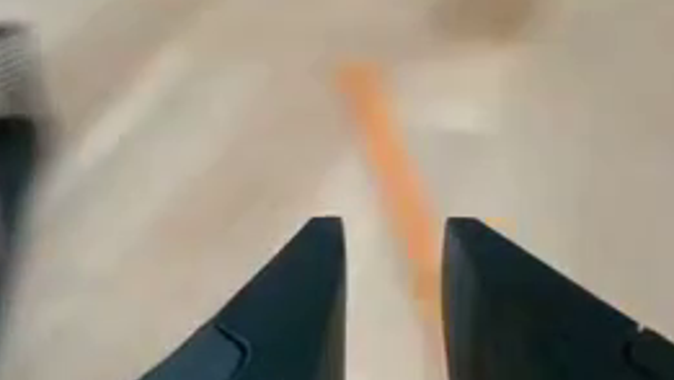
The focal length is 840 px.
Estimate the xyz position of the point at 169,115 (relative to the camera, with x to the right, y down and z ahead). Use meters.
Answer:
(-0.068, -0.031, 0.336)

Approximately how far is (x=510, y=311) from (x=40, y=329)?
22.1 centimetres

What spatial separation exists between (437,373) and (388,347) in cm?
1.7

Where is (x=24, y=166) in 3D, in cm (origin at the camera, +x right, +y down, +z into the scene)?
(-11.6, -0.9, 30.5)

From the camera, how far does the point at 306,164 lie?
32.3 centimetres

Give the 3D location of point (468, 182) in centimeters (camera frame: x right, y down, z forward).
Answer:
(5.0, -0.4, 32.2)

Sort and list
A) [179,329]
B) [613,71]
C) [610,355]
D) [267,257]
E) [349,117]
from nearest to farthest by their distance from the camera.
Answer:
[610,355] → [179,329] → [267,257] → [349,117] → [613,71]

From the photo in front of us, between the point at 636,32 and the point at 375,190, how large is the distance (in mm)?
165

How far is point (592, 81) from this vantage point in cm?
36.8

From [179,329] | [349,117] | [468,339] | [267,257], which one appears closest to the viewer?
[468,339]

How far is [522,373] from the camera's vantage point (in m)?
0.075

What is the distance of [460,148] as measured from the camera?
0.334m

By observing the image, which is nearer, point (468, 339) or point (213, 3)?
point (468, 339)

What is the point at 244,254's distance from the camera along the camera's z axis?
293mm

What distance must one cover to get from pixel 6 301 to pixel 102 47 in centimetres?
13.5

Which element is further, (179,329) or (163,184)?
(163,184)

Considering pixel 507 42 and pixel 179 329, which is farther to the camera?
pixel 507 42

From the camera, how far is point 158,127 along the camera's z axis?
33.1cm

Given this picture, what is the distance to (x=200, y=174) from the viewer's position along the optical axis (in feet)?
1.039

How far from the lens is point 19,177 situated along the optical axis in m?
0.302

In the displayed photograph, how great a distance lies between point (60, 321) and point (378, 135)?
0.139 meters

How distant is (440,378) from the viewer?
266 mm

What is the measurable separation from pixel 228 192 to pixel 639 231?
150mm
